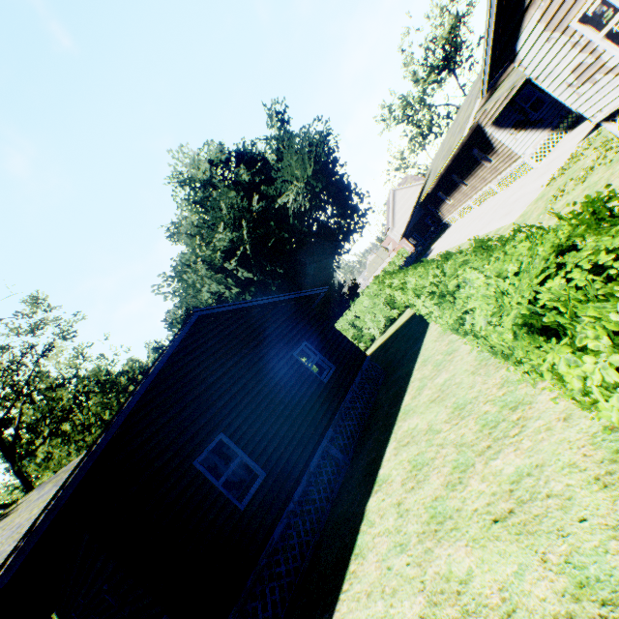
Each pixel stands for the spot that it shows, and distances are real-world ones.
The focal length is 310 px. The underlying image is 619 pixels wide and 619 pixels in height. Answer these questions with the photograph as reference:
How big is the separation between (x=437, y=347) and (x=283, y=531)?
700 centimetres

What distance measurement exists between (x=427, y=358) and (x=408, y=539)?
624 centimetres

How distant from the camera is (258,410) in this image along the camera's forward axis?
9125mm

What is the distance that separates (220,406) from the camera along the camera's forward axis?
28.2 feet

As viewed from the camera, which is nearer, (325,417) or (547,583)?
(547,583)

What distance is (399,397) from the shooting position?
32.8ft

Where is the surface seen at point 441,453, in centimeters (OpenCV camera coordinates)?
(254, 276, 595)

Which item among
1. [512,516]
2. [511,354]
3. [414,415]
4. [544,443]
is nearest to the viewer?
[512,516]

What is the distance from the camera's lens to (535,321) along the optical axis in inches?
107

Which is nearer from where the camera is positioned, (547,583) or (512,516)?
(547,583)

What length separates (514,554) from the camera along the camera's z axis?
3.46m

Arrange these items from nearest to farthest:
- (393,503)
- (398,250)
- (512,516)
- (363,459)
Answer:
(512,516) < (393,503) < (363,459) < (398,250)

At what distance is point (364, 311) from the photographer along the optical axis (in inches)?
832

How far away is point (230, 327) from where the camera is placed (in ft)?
35.2

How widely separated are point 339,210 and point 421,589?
3379 centimetres

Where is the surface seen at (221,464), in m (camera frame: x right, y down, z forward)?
(-4.91, 8.62, 17.19)

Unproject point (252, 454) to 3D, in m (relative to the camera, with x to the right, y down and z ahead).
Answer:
(-1.50, 3.82, 8.18)

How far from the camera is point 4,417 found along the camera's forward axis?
20953mm

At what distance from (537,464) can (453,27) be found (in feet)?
159

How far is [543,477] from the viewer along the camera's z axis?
151 inches

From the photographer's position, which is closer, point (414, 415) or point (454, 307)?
point (454, 307)

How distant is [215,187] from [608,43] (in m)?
33.5

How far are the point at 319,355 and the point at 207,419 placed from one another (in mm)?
5124
